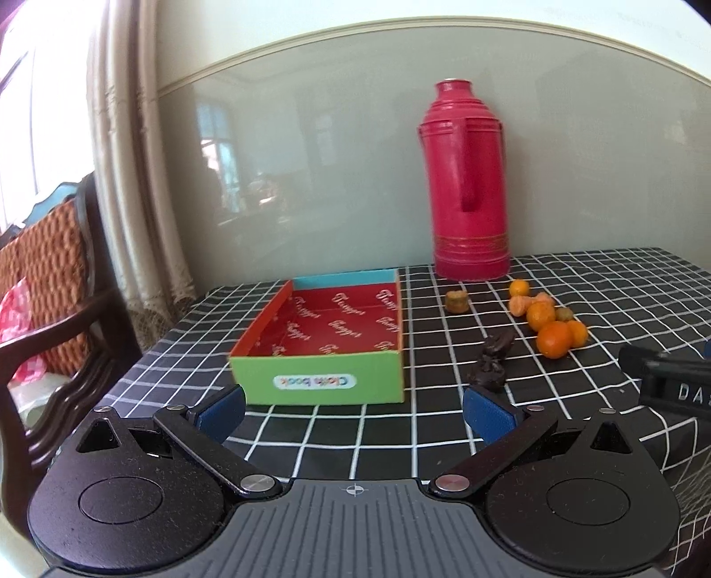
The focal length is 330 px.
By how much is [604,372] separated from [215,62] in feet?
2.944

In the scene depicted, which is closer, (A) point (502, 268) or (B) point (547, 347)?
(B) point (547, 347)

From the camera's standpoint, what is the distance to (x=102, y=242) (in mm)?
633

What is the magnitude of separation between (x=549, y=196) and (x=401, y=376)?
1.878 feet

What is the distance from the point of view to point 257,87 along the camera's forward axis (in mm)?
581

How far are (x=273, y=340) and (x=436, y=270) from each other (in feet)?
1.098

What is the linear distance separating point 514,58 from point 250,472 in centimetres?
78.4

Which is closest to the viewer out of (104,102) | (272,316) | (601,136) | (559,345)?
(559,345)

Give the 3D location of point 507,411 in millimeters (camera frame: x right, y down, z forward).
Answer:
(50, 34, 97)

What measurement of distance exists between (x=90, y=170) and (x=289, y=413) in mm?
858

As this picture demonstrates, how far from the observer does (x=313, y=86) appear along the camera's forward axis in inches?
22.51

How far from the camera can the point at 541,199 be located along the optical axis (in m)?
0.599

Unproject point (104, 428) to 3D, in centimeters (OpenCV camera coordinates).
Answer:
(-7.2, 3.5, 7.1)

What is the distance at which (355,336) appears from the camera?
0.420m

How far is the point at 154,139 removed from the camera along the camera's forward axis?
0.557 meters

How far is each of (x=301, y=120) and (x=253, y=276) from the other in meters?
0.367

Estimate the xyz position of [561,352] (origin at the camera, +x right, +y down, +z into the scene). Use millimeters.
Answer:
(213, 47, 293)

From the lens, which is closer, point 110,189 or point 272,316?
point 272,316

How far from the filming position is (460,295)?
44.0cm

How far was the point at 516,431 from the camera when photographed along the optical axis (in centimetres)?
7.8

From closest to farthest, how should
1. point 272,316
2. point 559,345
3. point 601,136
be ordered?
point 559,345 → point 272,316 → point 601,136

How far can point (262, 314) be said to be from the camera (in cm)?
38.1

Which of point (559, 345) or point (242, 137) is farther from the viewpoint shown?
point (242, 137)
